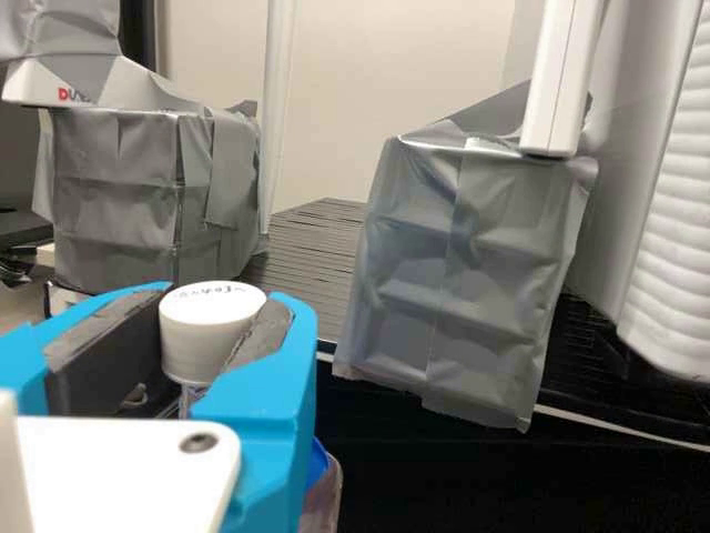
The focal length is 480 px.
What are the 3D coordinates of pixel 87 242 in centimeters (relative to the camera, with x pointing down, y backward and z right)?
(-1.5, -29.8, -16.3)

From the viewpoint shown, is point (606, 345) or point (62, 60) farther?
point (62, 60)

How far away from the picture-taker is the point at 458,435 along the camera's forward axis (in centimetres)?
45.5

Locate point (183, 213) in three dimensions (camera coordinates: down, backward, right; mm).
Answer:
(-31, -281, -99)

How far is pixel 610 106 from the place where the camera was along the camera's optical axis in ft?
0.781

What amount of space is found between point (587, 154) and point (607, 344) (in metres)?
0.102

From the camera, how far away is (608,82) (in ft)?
0.800

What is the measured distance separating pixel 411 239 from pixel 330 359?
0.323 ft

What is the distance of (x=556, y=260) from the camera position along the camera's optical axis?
194 millimetres

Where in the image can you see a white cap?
[213,318]

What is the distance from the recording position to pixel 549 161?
185 mm

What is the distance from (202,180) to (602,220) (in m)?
0.220

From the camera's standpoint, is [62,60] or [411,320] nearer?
[411,320]

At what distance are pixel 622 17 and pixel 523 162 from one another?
0.376 feet

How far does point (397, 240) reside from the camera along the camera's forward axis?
0.698ft

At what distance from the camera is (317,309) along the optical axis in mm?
319

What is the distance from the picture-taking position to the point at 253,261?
412 millimetres

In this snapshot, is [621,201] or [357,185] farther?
[357,185]
